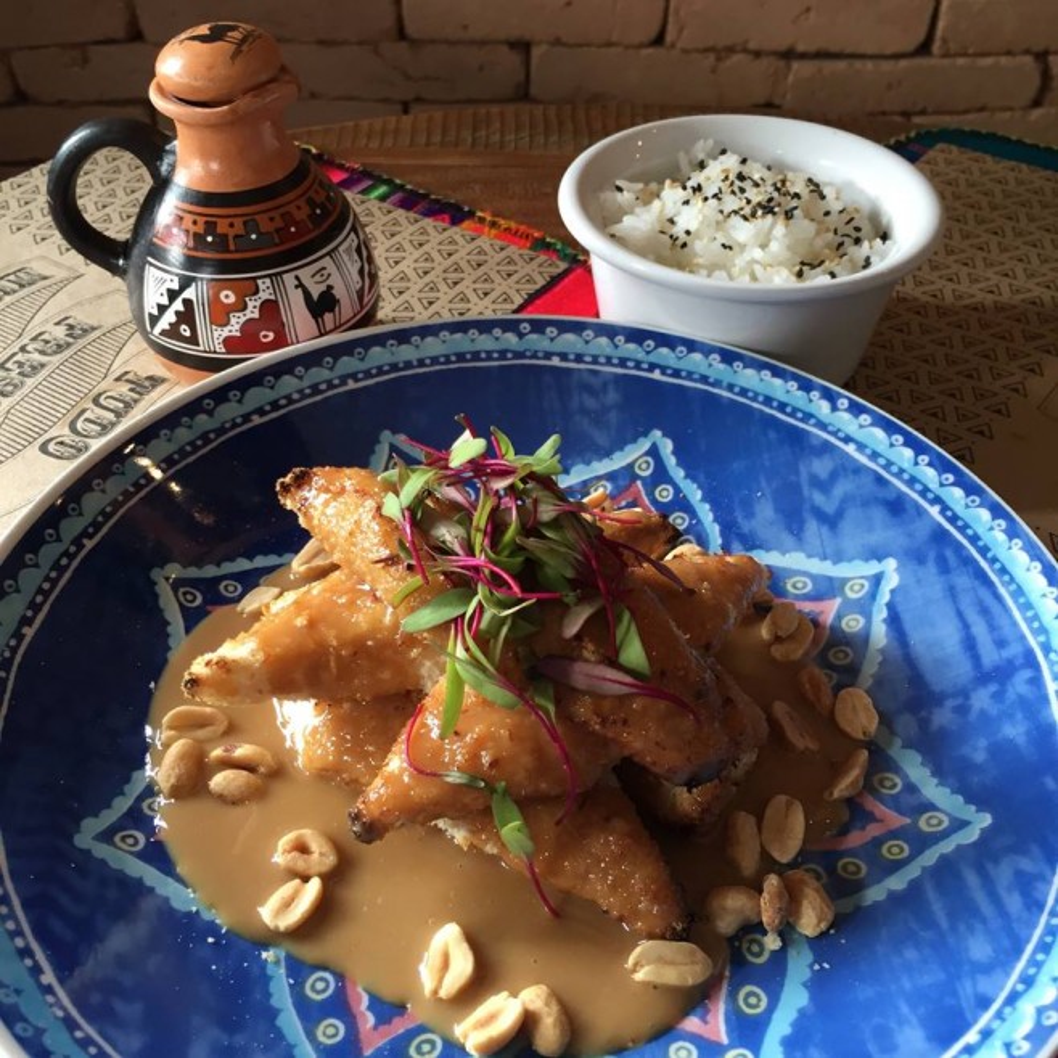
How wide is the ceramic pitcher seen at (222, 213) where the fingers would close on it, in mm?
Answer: 88 millimetres
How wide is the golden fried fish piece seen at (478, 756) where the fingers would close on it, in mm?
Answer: 29 millimetres
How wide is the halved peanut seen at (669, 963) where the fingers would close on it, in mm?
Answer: 10 millimetres
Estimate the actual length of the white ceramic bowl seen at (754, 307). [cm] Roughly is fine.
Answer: 10 centimetres
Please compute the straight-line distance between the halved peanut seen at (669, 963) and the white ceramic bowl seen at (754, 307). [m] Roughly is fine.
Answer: 0.18 metres
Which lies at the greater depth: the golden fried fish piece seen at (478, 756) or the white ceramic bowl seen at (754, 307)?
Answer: the white ceramic bowl
